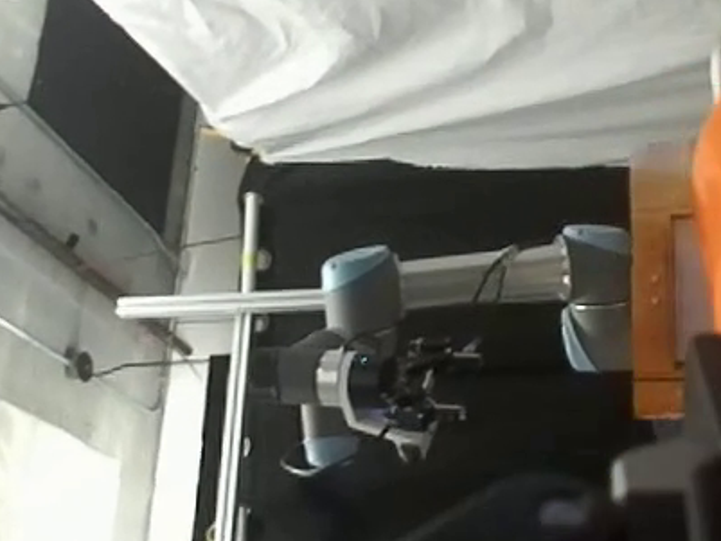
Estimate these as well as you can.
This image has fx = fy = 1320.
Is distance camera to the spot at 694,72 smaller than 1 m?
No
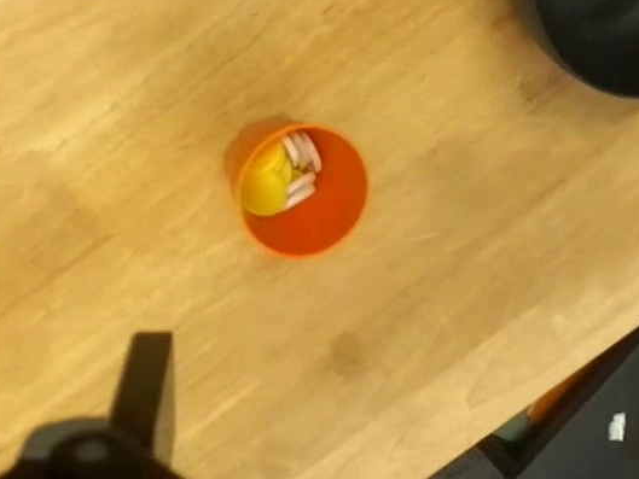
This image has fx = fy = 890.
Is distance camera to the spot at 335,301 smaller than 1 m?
Yes
